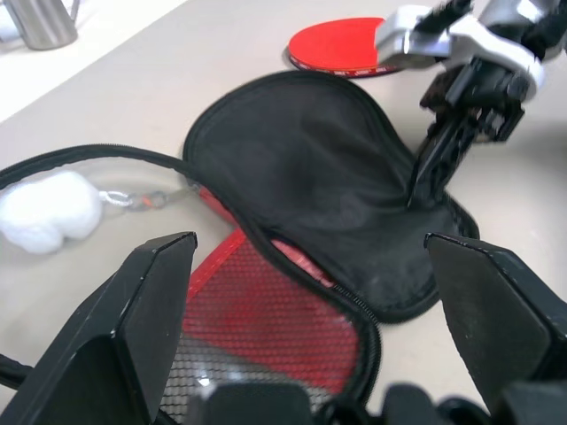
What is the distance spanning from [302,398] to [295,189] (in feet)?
0.753

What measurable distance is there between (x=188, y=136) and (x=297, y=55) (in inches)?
7.74

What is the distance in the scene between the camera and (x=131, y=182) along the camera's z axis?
0.968ft

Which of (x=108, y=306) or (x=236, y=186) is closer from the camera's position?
(x=108, y=306)

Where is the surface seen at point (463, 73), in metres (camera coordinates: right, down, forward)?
(0.116, -0.092, 0.222)

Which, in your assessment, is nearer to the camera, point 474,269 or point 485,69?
point 474,269

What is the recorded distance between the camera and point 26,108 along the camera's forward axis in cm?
40.9

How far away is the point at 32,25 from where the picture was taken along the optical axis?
0.503 metres

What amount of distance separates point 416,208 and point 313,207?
7.5 cm

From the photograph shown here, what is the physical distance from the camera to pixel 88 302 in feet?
0.211

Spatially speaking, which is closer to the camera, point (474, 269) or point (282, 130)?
point (474, 269)

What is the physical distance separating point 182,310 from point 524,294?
0.251 ft

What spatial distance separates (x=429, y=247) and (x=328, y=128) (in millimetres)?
230

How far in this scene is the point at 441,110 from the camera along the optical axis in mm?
237

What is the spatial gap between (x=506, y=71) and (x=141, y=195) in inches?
10.80

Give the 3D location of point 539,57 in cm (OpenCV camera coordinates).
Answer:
(16.3, -10.0, 21.9)

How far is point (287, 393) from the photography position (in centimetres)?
5.4

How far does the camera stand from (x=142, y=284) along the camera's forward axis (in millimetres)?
67

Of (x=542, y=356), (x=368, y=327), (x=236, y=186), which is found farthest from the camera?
(x=236, y=186)

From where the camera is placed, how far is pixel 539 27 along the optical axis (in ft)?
0.695

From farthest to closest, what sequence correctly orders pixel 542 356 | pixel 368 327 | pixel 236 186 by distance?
pixel 236 186
pixel 368 327
pixel 542 356

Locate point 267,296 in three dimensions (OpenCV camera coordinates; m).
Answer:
(-0.010, 0.049, 0.212)

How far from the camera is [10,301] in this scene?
0.744 ft
